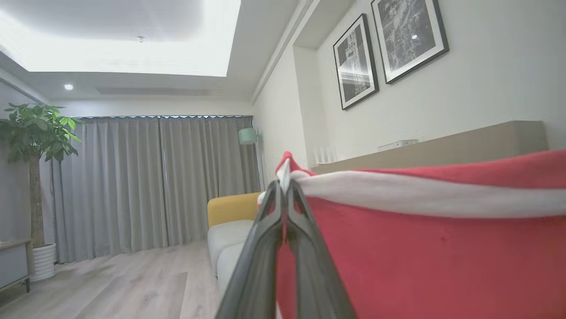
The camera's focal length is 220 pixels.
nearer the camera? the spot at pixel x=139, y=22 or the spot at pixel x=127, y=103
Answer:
Of the spot at pixel x=139, y=22 and the spot at pixel x=127, y=103, the one in front from the camera's view is the spot at pixel x=139, y=22.
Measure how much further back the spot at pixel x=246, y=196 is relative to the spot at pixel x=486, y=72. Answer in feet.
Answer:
The spot at pixel x=246, y=196 sits deeper in the scene than the spot at pixel x=486, y=72, by 6.7 feet.
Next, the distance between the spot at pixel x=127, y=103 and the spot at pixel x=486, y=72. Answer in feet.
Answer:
A straight line from the spot at pixel x=127, y=103 to the spot at pixel x=486, y=72 would be 13.7 feet long.
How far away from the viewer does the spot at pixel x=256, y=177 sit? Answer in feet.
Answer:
From where the picture was taken, the spot at pixel x=256, y=177 is about 13.0 feet away.
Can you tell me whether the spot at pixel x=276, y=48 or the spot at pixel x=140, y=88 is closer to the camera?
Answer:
When the spot at pixel x=276, y=48 and the spot at pixel x=140, y=88 are compared by distance to the camera, the closer is the spot at pixel x=276, y=48.
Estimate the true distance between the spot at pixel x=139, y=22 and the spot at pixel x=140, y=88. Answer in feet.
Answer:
The vector from the spot at pixel x=139, y=22 to the spot at pixel x=140, y=88 has a length of 4.6 feet.
